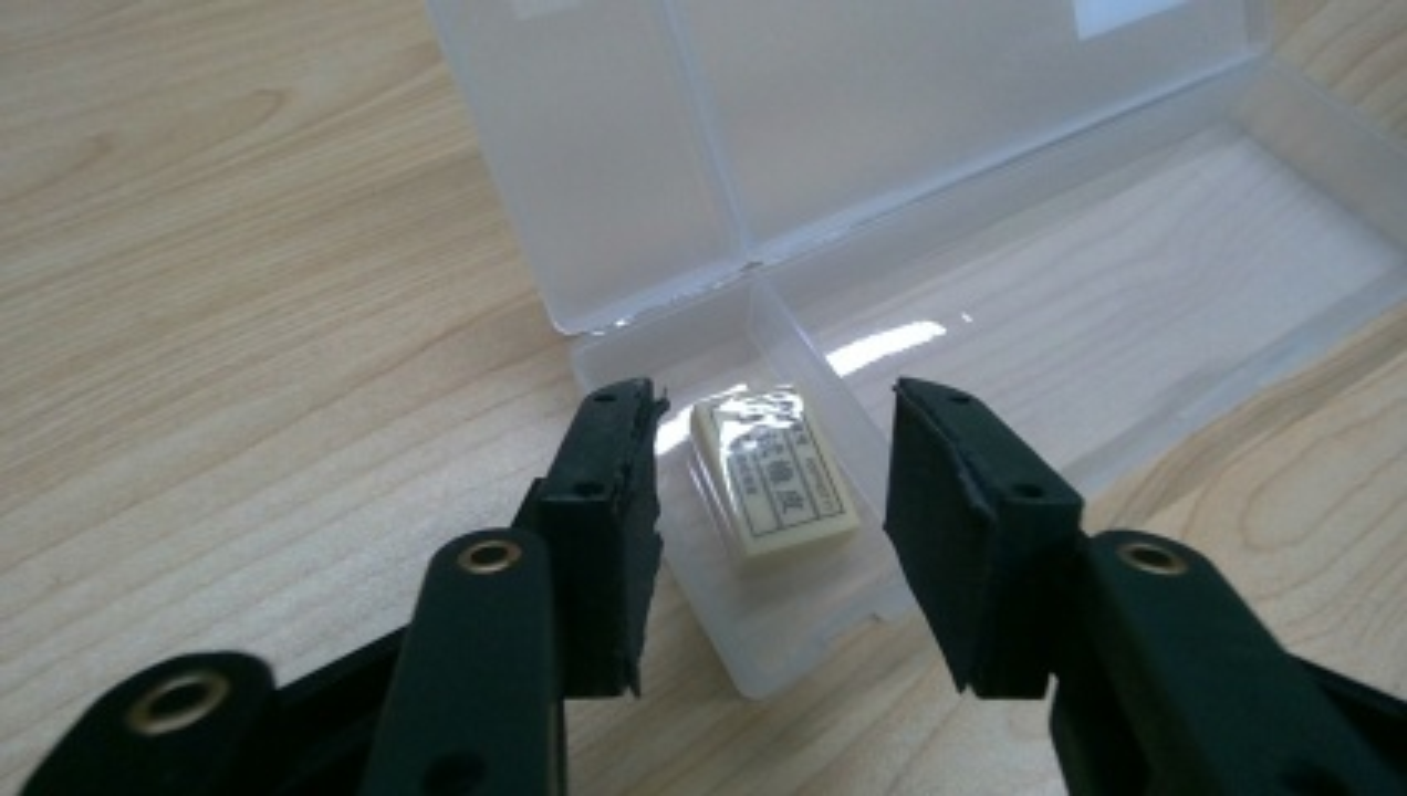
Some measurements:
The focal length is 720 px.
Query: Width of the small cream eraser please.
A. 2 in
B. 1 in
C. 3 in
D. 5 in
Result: B.
